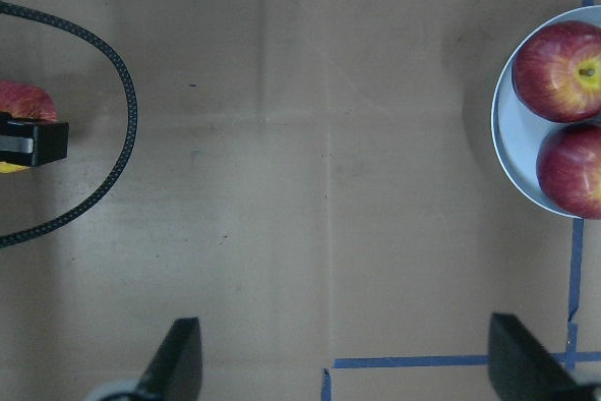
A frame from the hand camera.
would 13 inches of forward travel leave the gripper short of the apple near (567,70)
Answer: No
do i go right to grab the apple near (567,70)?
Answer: Yes
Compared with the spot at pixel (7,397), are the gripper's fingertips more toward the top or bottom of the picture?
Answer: Top
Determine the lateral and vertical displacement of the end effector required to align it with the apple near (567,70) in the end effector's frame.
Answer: Right by 7.1 inches; up by 3.9 inches
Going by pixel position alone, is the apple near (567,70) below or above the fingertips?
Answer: Above
